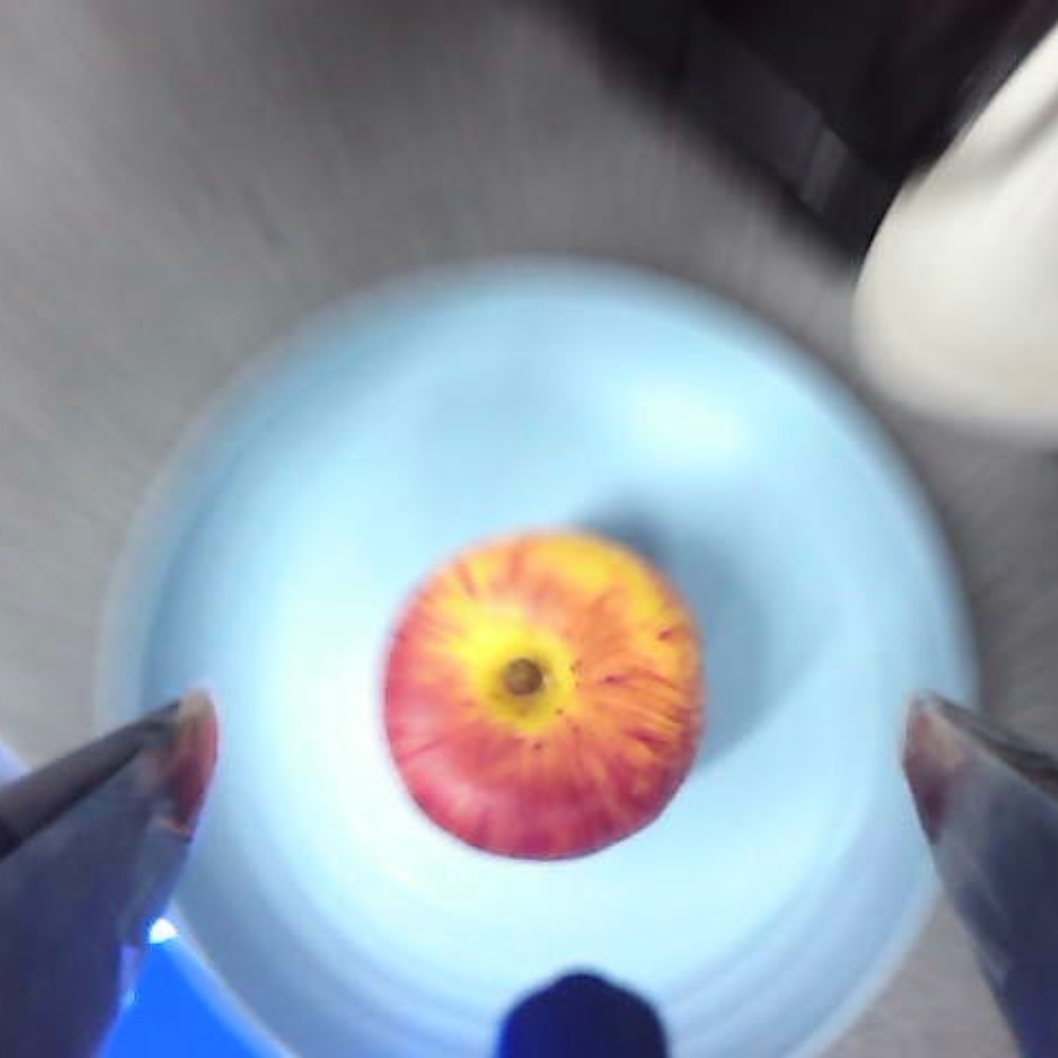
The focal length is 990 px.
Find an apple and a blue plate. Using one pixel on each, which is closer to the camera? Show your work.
Apple: pixel (541, 704), depth: about 18.9 cm
Blue plate: pixel (448, 413), depth: about 25.1 cm
Comparison: 18.9 < 25.1
Closer to the camera: apple
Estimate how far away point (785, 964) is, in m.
0.060
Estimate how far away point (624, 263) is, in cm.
26.1
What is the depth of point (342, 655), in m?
0.254
